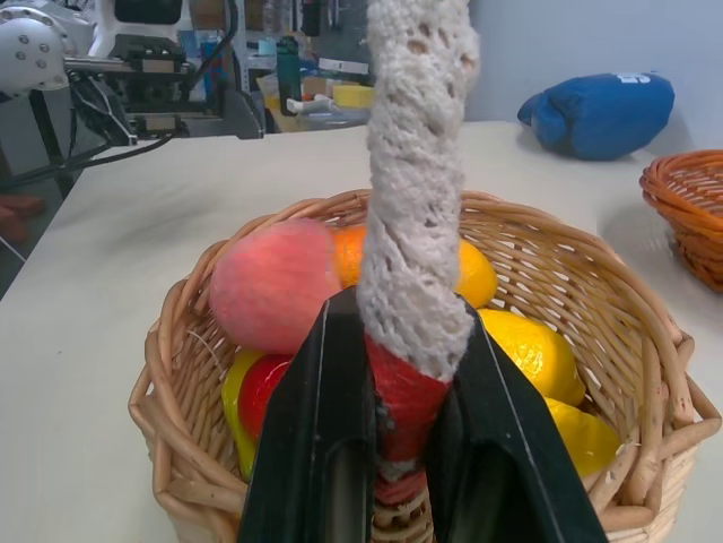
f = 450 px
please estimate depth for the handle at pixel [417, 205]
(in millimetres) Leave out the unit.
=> 60
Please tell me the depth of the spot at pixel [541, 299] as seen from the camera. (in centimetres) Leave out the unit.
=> 24.3
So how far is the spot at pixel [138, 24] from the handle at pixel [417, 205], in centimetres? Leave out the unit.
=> 31.5
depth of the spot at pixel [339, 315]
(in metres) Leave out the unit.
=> 0.069
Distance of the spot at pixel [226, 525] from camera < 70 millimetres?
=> nope
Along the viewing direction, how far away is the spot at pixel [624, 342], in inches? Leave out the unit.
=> 7.6
